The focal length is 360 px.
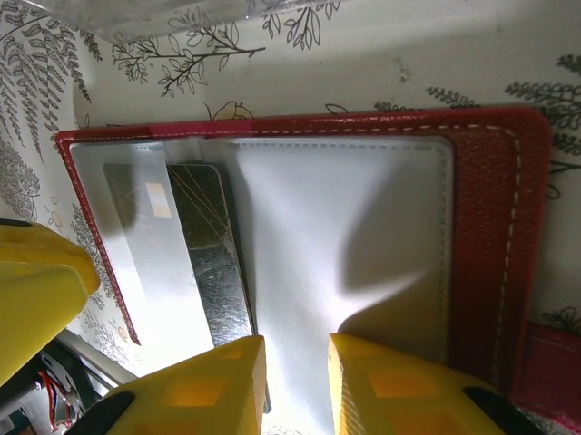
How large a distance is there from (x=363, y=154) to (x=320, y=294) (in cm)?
3.9

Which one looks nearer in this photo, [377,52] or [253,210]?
[377,52]

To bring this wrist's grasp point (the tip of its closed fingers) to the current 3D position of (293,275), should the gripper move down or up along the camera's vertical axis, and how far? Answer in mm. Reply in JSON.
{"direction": "up", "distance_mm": 20}

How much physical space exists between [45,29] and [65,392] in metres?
0.307

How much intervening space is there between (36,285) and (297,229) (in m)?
0.078

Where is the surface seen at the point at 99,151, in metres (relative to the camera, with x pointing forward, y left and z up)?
(0.128, 0.071, 0.024)

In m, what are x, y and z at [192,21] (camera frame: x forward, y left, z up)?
(0.085, 0.024, 0.048)

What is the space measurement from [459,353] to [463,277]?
1.9 cm

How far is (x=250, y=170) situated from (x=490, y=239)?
5.6 centimetres

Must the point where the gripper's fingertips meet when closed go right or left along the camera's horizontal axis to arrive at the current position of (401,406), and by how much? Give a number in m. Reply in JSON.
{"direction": "right", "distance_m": 0.017}

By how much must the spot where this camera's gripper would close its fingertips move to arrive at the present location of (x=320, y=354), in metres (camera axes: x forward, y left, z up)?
(0.009, -0.007, -0.004)

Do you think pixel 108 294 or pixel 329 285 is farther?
pixel 108 294

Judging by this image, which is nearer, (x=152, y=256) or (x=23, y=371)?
(x=152, y=256)

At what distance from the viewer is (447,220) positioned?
0.067m

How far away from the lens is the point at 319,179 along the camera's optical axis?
0.260 ft

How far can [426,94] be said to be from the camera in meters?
0.063

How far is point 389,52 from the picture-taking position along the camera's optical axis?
0.064 metres

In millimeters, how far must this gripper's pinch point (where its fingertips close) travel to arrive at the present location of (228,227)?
39

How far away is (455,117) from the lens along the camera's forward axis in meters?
0.061

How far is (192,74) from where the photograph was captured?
0.093 meters

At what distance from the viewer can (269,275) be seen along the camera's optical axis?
0.101 metres

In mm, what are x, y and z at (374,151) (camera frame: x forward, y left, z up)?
(70, -16, 13)

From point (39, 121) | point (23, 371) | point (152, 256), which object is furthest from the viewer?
point (23, 371)

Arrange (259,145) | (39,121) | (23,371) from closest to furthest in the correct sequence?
1. (259,145)
2. (39,121)
3. (23,371)

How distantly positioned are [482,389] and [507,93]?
0.051m

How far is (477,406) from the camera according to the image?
0.057 meters

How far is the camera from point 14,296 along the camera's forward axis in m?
0.096
